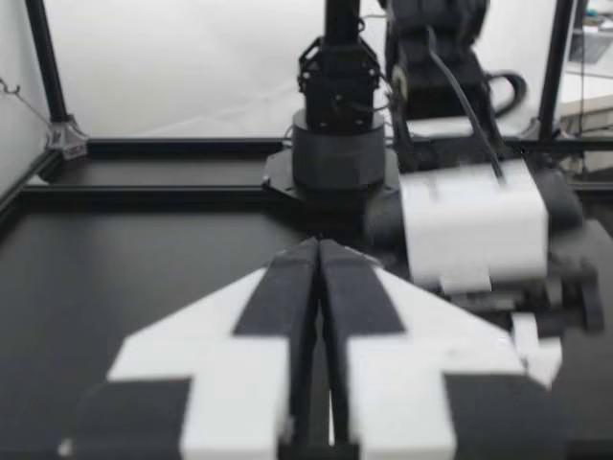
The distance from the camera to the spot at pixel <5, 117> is 77 cm.
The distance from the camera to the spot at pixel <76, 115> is 92 cm.
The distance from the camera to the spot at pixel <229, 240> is 69 cm.
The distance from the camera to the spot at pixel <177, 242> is 68 cm.
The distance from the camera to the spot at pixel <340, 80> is 66 cm.
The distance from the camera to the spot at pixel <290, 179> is 77 cm.
